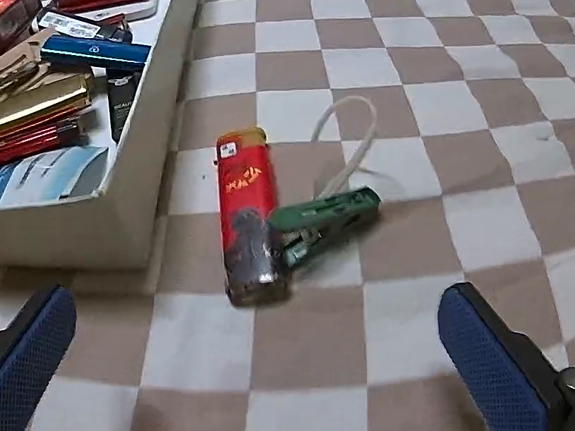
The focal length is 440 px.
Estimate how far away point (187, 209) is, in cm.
18.7
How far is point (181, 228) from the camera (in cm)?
18.1
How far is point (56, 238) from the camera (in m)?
0.15
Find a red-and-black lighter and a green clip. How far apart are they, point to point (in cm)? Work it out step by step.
Red-and-black lighter: at (247, 193), depth: about 17.5 cm
Green clip: at (318, 225), depth: about 15.3 cm
Offset across the image: about 2.7 cm
Depth offset = 17.5 - 15.3 = 2.2 cm
Straight-line distance = sqrt(offset across the image^2 + depth offset^2) = sqrt(2.7^2 + 2.2^2) = 3.5 cm
